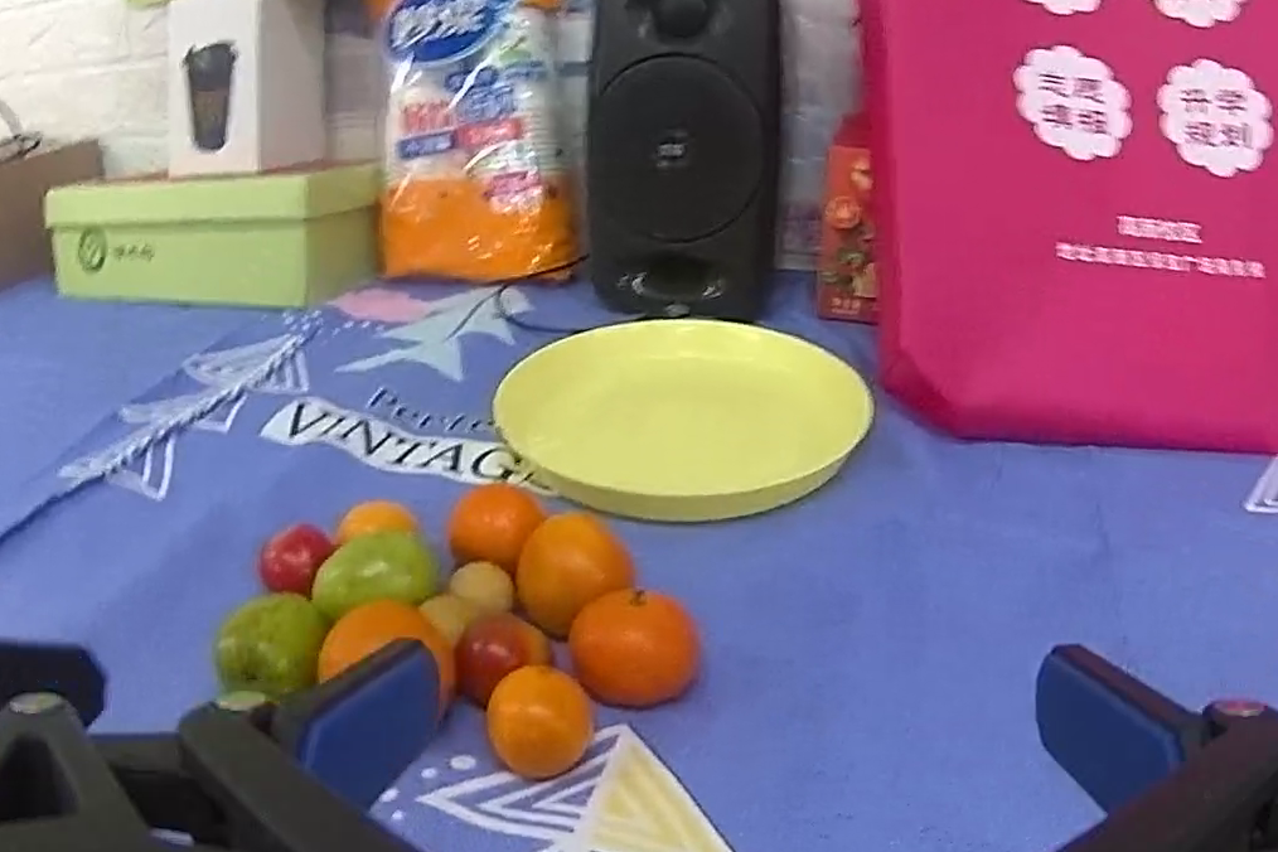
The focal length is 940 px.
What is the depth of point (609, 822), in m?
0.23
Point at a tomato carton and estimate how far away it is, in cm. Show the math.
Position in the image: (846, 274)
Endpoints: (847, 119), (847, 319)
Size in pixels = 319 − 119 = 200 px
Real size ≈ 13.0 cm
Depth = focal length × real size ÷ size in pixels = 940 × 13.0 ÷ 200 = 61.1 cm
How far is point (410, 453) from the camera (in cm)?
44.2
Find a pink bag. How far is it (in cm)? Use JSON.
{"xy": [1126, 228], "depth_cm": 47.0}
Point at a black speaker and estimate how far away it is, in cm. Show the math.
Position in the image: (685, 58)
Endpoints: (587, 138), (780, 138)
Size in pixels = 780 − 587 = 193 px
Real size ≈ 12.3 cm
Depth = focal length × real size ÷ size in pixels = 940 × 12.3 ÷ 193 = 59.9 cm
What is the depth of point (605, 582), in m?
0.31
